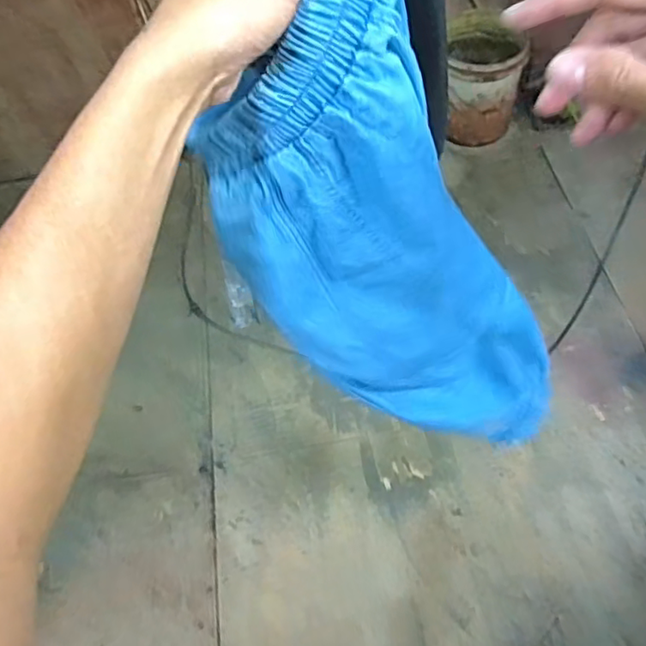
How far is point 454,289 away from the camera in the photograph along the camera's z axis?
48.6 cm

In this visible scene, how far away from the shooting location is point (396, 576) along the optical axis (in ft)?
4.834

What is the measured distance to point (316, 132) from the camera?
374 millimetres

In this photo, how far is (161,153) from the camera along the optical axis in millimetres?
286

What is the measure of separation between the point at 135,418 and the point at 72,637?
1.697 feet

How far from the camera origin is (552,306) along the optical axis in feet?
5.913

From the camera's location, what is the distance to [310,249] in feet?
1.475

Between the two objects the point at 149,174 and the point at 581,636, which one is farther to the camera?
the point at 581,636

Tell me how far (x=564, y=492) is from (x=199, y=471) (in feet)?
3.064

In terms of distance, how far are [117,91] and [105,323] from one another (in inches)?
4.09

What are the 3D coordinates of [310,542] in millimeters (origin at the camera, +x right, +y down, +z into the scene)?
(-29, 531, 1534)

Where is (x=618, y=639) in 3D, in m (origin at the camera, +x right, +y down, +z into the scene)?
(0.642, 0.682, 1.340)

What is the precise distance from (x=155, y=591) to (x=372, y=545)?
1.694ft

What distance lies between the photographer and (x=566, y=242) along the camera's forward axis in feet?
6.300

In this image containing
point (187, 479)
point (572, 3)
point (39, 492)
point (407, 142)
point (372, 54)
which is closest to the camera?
point (572, 3)

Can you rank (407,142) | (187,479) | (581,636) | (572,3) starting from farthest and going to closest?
(187,479) → (581,636) → (407,142) → (572,3)

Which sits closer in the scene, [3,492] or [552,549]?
[3,492]

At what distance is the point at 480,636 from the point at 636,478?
0.558 meters

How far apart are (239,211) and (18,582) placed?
24.9cm

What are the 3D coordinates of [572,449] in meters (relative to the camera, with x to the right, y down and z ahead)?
(0.644, 0.323, 1.563)

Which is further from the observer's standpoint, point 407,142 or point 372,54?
point 407,142

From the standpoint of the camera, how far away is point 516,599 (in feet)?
4.645

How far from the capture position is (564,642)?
4.449ft
